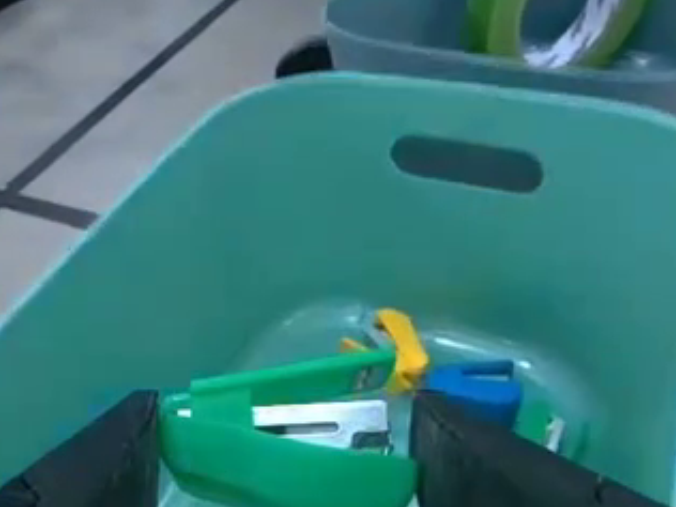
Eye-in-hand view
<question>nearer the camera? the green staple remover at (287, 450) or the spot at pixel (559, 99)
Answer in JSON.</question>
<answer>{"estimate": "green staple remover at (287, 450)"}</answer>
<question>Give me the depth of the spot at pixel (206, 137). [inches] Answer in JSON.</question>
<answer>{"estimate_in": 10.7}</answer>
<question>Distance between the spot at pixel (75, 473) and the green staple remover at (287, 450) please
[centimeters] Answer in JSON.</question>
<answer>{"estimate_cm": 3.5}</answer>
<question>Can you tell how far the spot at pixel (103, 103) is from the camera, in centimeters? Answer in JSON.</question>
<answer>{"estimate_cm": 227.4}</answer>
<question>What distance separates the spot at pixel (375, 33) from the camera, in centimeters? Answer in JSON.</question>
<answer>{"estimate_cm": 39.8}</answer>
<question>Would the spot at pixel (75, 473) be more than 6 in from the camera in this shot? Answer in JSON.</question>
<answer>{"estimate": false}</answer>
